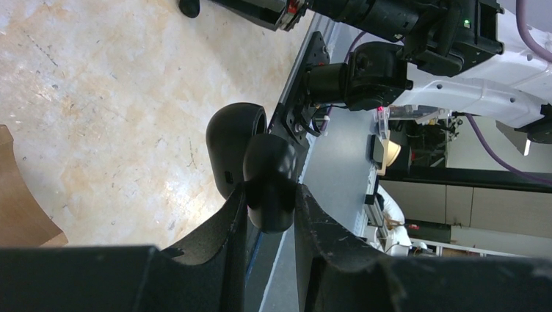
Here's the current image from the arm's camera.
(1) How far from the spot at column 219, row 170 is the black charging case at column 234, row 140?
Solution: 18 mm
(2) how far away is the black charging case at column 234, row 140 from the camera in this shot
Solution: 135 mm
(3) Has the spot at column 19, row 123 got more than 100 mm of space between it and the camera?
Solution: yep
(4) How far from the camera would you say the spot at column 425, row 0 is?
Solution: 262 mm
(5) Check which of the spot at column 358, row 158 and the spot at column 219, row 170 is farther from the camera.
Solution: the spot at column 358, row 158
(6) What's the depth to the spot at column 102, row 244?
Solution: 232 mm
